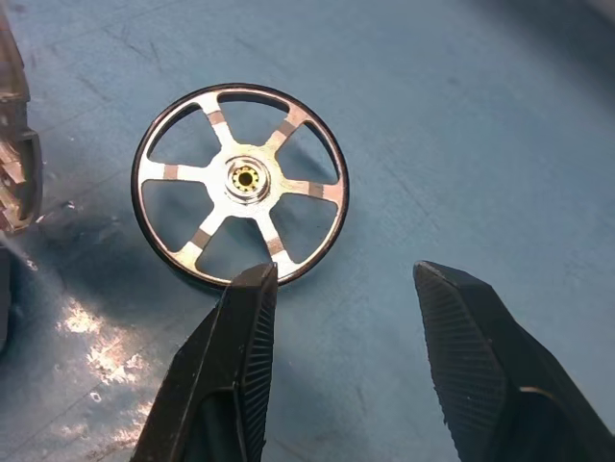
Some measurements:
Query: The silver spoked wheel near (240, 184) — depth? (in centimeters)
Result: 14.5 cm.
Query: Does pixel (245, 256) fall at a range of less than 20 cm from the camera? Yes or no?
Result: Yes.
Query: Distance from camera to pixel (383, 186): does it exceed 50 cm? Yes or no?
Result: No.
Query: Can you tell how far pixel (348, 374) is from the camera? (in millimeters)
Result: 150 mm.
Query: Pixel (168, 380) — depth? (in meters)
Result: 0.065 m.
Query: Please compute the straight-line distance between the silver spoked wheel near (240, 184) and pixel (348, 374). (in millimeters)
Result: 86 mm.
